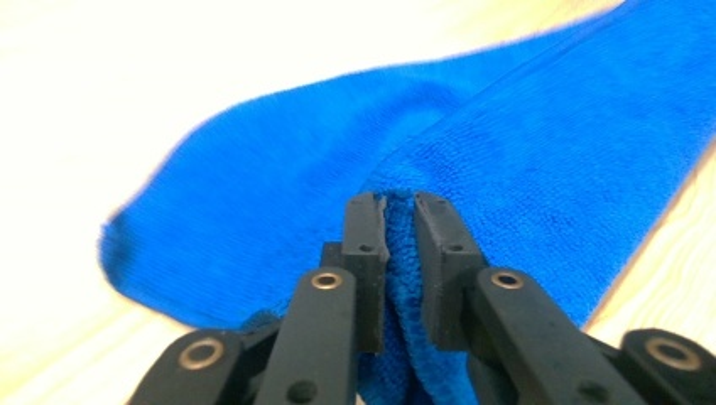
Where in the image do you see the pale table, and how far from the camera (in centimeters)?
(102, 93), 21.7 centimeters

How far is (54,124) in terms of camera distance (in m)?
0.202

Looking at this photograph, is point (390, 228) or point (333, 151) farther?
point (333, 151)

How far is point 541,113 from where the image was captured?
0.167 meters

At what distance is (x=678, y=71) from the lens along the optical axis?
192mm

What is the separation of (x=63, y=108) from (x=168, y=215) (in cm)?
12.7

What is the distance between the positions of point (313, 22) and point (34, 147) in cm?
18.6

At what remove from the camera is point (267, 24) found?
26.3 cm

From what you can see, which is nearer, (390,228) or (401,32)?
(390,228)

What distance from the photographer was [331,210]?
0.501 feet

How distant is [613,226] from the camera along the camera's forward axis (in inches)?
5.53

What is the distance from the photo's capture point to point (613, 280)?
0.144 meters

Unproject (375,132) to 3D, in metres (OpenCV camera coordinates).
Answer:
(0.008, -0.033, 0.175)

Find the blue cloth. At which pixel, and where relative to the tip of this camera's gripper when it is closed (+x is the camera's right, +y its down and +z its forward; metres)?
[522,159], offset (0.058, -0.025, 0.037)

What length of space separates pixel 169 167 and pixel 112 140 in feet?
0.196

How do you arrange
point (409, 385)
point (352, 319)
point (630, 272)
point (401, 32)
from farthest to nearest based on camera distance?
point (401, 32) > point (630, 272) > point (409, 385) > point (352, 319)

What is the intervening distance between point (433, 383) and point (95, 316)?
5.10 inches

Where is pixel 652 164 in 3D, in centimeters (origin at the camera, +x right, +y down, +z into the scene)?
(13.5, -1.8, 16.6)

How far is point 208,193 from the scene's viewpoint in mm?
155
